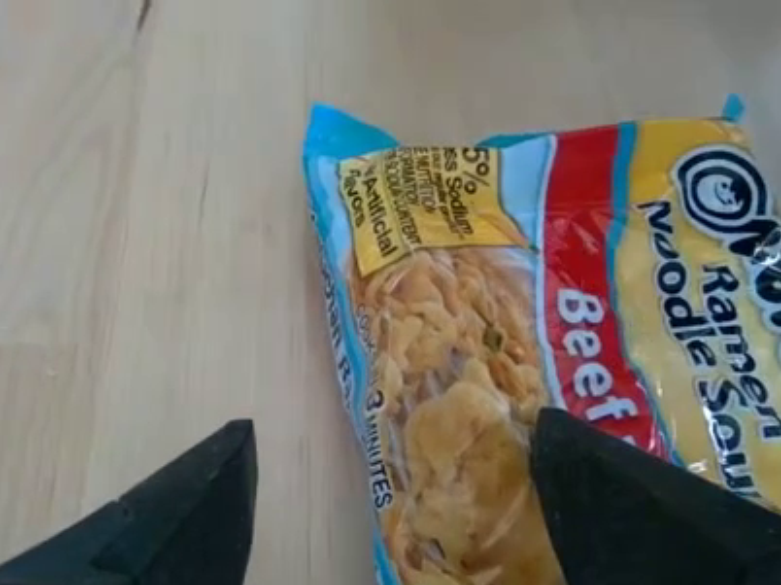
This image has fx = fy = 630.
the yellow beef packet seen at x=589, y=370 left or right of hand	right
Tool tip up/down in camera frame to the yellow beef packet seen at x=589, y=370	up
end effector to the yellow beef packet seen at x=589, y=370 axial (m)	0.01
